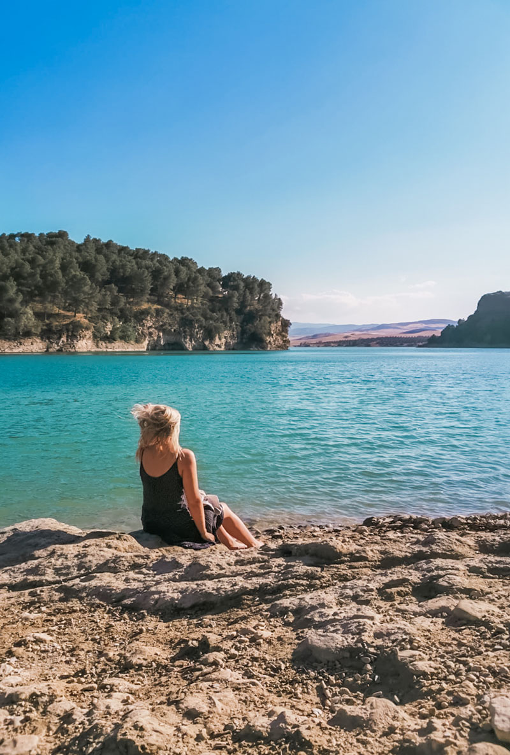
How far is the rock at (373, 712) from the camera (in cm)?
219.7
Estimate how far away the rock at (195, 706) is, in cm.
235.2
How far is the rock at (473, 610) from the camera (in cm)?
307.8
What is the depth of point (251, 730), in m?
2.137
